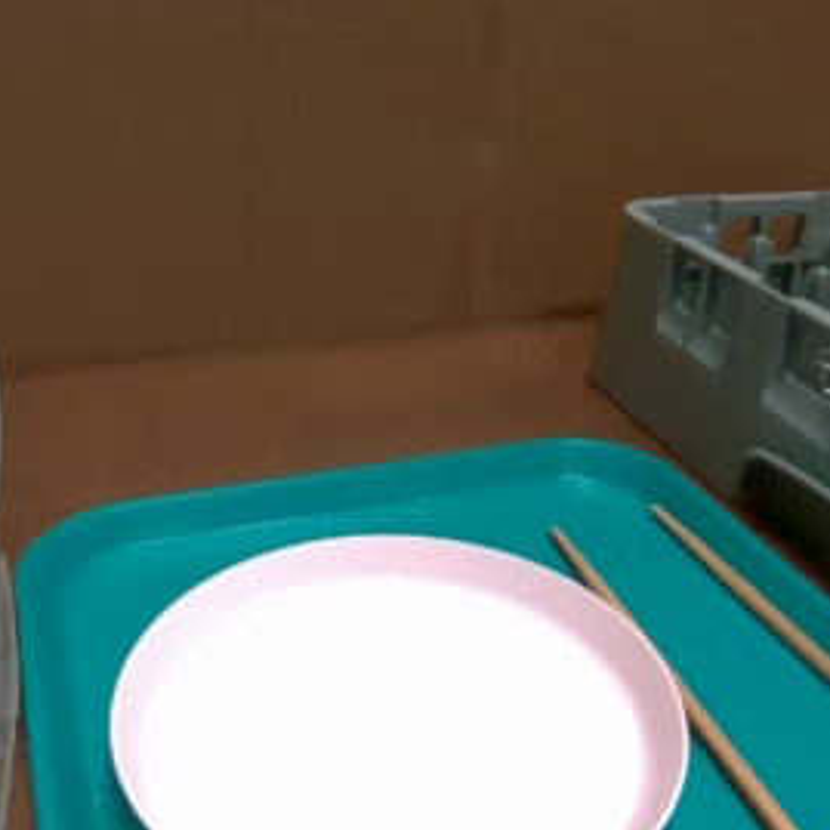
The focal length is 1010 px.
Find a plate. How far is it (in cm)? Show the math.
Pixel: (402, 726)
Endpoints: (112, 743), (686, 743)
Size in pixels = 686 - 112 = 574 px
True size ≈ 18.3 cm
Distance from the camera = focal length · true size / size in pixels = 1010 · 18.3 / 574 = 32.2 cm
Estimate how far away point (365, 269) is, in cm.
62.5
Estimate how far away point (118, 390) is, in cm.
57.5
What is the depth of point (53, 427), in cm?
53.3
